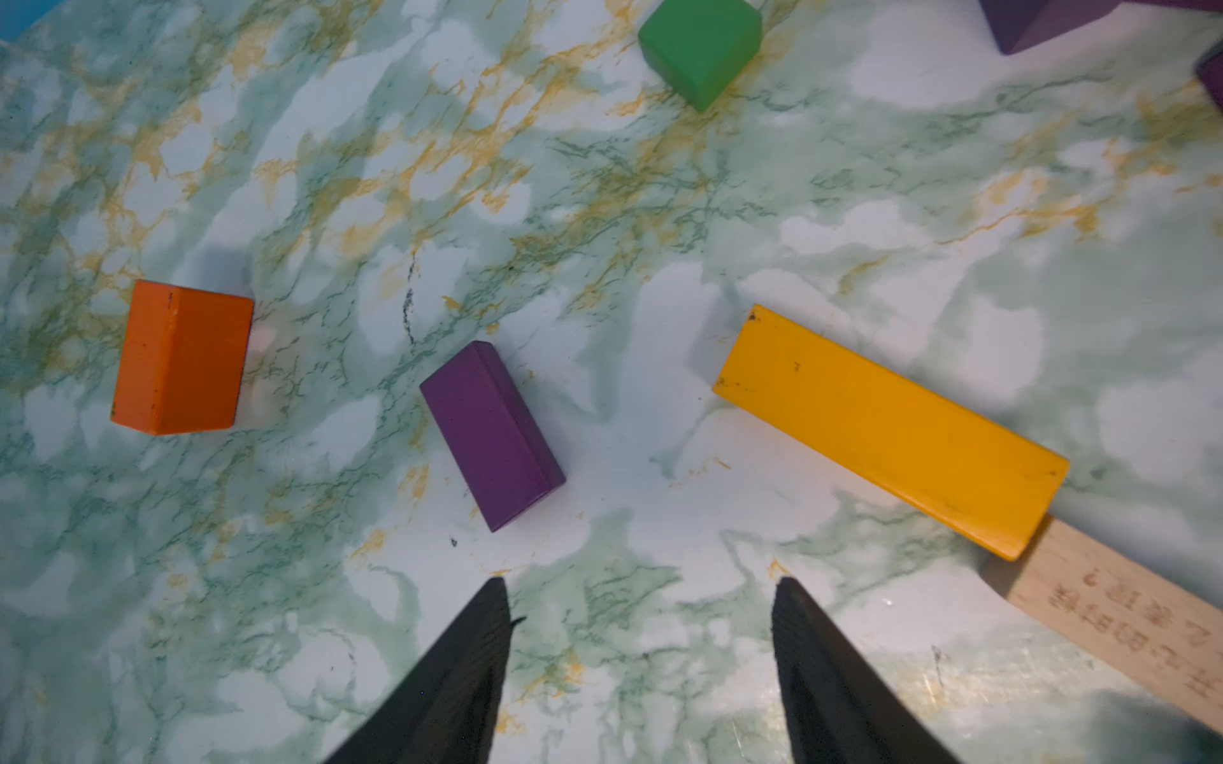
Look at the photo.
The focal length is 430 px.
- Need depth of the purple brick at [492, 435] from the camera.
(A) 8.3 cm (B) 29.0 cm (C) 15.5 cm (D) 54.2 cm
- (C)
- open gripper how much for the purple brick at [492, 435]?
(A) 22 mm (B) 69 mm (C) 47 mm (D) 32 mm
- (D)
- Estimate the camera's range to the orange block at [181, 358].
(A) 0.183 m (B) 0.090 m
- (A)
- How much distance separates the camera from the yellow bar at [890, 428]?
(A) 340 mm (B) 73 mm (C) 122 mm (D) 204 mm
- (C)
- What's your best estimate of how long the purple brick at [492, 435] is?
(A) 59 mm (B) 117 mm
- (A)
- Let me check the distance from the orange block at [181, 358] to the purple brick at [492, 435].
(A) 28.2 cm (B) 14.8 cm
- (B)
